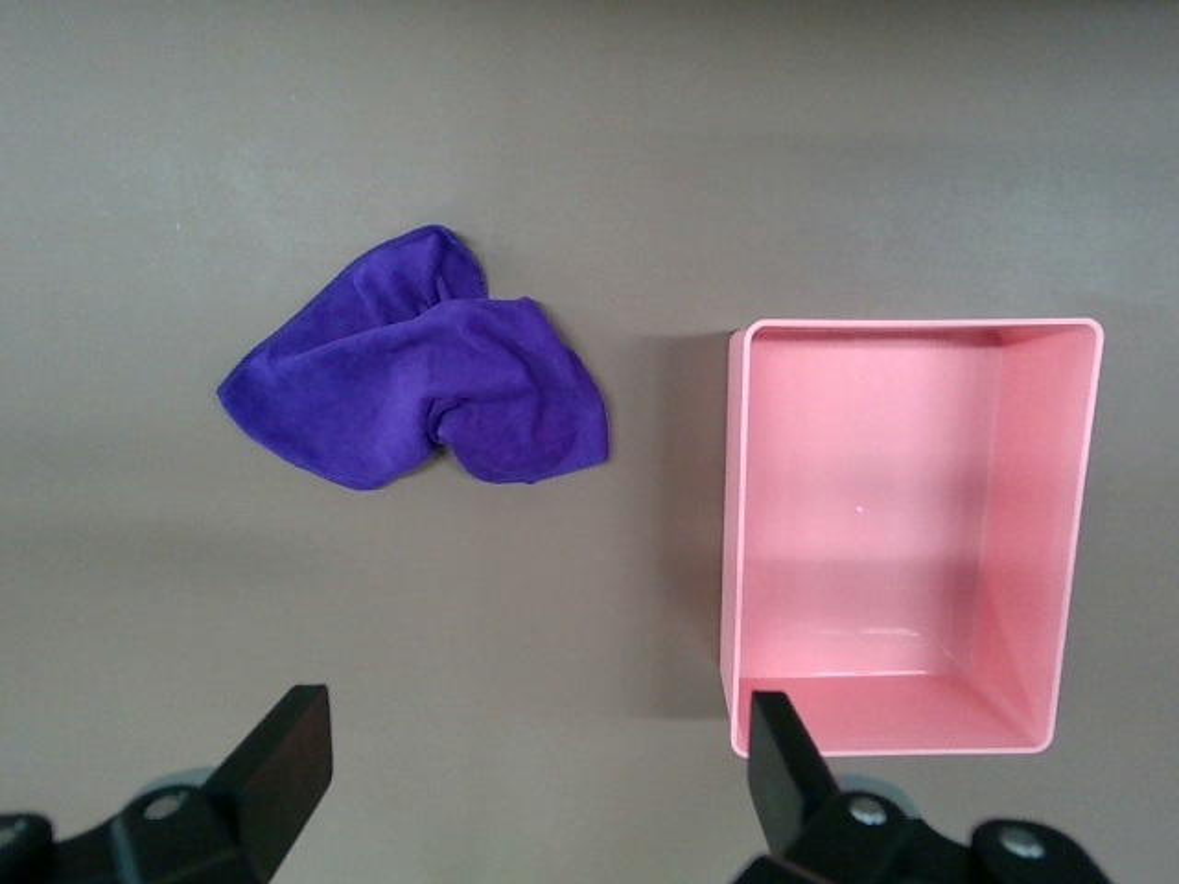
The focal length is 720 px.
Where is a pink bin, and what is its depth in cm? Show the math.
Location: (907, 477)
Opposite edges: (904, 751), (917, 320)
Apparent size = sqrt((917 - 904)**2 + (751 - 320)**2) = 431 px
Physical size ~ 33.0 cm
Depth = focal length * physical size / apparent size = 720 * 33.0 / 431 = 55.1 cm
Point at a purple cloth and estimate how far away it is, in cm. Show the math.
Location: (402, 363)
Opposite edges: (339, 483), (538, 308)
Apparent size = sqrt((538 - 339)**2 + (483 - 308)**2) = 265 px
Physical size ~ 21.9 cm
Depth = focal length * physical size / apparent size = 720 * 21.9 / 265 = 59.5 cm
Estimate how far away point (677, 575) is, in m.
0.61
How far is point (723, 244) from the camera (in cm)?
55.7
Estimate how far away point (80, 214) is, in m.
0.55
